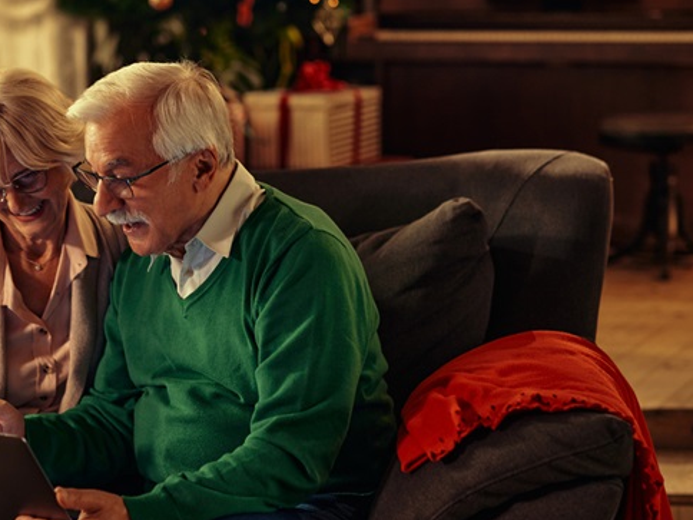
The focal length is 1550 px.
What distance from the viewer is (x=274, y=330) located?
2.06 m

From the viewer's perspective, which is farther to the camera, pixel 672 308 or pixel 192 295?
pixel 672 308

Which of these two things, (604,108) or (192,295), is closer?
(192,295)

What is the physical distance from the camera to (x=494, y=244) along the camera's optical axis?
2.53 m

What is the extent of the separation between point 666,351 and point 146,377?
7.60 ft

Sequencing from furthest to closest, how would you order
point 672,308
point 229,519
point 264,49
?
point 264,49 > point 672,308 > point 229,519

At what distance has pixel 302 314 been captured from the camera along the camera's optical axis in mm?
2047

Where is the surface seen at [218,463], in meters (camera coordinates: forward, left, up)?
(2.02, 0.17, -0.27)

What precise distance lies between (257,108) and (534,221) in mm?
3125

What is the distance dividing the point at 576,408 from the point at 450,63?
4357 millimetres

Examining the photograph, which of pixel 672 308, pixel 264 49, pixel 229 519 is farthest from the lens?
pixel 264 49

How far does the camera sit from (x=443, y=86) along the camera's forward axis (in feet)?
20.7

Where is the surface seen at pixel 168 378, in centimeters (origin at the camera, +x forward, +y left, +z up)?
(221, 25, -17)

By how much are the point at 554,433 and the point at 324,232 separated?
0.41 m

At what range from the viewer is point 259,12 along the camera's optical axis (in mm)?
5655

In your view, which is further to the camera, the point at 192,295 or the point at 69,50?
the point at 69,50

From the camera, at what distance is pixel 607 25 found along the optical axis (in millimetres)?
5655

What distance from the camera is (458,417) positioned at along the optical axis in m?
2.06

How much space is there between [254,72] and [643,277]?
1.65 meters

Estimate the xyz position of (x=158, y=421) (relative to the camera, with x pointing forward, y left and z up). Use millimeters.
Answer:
(2198, 268, -231)

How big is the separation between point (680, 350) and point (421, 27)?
7.22 ft

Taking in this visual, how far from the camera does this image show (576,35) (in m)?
5.72

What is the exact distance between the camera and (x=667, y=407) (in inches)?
142
